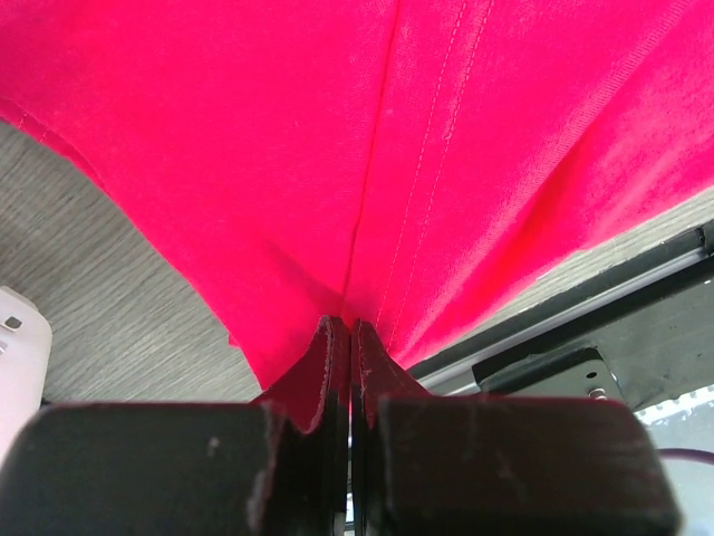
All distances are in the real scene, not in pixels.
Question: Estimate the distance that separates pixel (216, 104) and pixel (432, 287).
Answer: roughly 9.9 cm

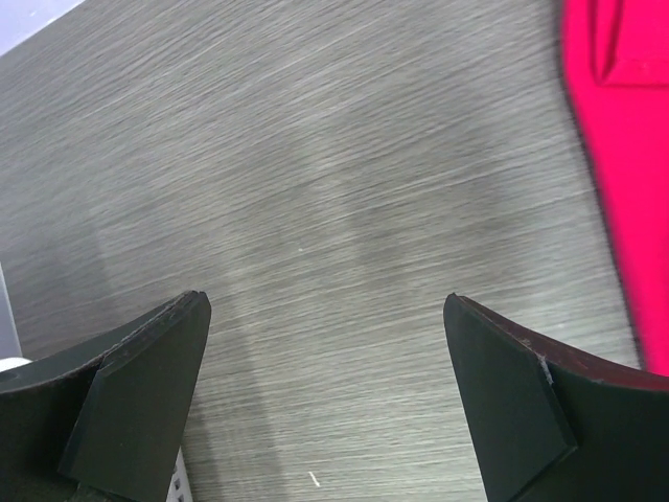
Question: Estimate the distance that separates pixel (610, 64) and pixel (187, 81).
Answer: roughly 24.6 cm

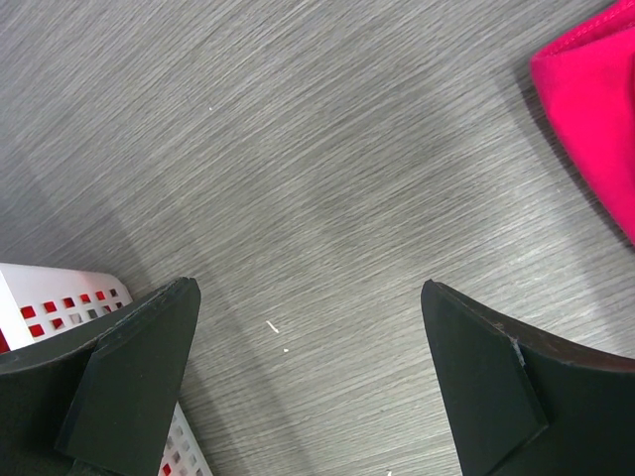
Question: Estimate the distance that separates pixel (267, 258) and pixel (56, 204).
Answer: roughly 18.3 cm

